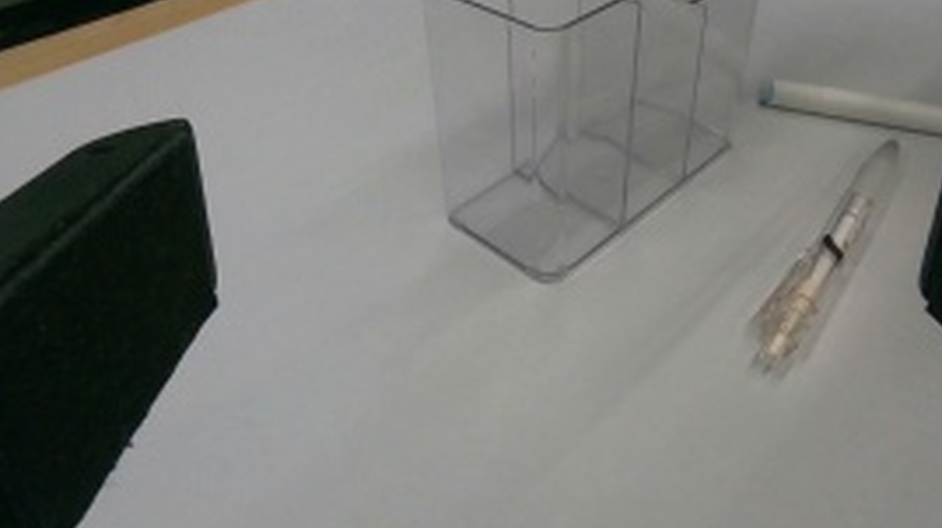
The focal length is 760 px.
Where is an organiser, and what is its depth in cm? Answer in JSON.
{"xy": [593, 82], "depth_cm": 24.2}
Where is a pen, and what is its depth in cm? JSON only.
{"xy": [828, 267], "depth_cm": 27.4}
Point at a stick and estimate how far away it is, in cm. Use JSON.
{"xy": [933, 113], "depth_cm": 34.2}
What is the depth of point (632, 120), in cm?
27.0
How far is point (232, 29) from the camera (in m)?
0.463
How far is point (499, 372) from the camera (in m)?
0.249
